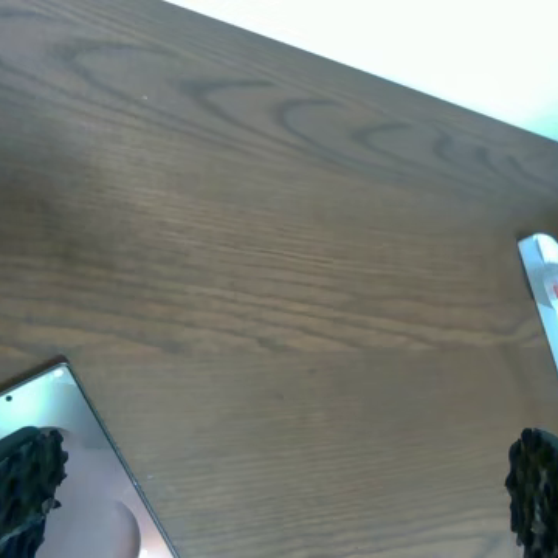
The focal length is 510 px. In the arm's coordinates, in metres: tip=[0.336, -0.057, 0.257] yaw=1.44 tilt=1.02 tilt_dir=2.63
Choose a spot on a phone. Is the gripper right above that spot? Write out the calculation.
Phone: pixel (103, 524)
Going straight down, the gripper lands at: (59, 502)
Error right in the image ≈ 0.027 m
Error up in the image ≈ -0.012 m
Image right, in the arm's axes = (cos(yaw), sin(yaw)) = (cos(1.44), sin(1.44)) = (0.130, 0.991)
Image up, in the arm's axes = (-sin(yaw), cos(yaw)) = (-0.991, 0.130)
Move = error right × image right + error up × image up = 0.027 × (0.130, 0.991) + (-0.012) × (-0.991, 0.130) = (0.015, 0.025) m
New position = tip + move = (0.336, -0.057) + (0.015, 0.025) = (0.351, -0.032) m
Length of the move = √(0.015² + 0.025²) = 0.029 m
Lined up (within 0.02 m)? 0.029 ≥ 0.02, so no
